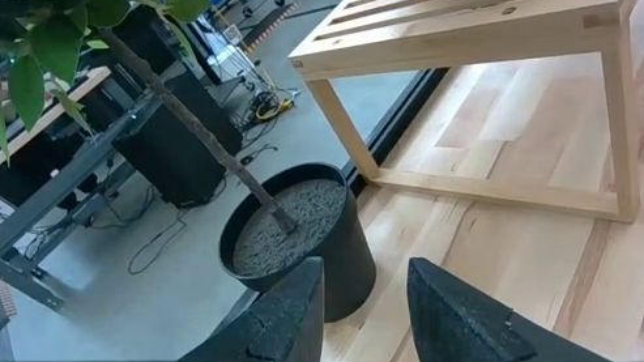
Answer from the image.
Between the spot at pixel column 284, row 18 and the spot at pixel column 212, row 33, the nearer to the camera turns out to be the spot at pixel column 212, row 33.
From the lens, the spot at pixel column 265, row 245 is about 0.35 meters away.
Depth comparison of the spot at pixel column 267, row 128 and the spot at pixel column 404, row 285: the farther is the spot at pixel column 267, row 128.
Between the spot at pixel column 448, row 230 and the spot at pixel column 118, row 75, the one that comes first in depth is the spot at pixel column 448, row 230.
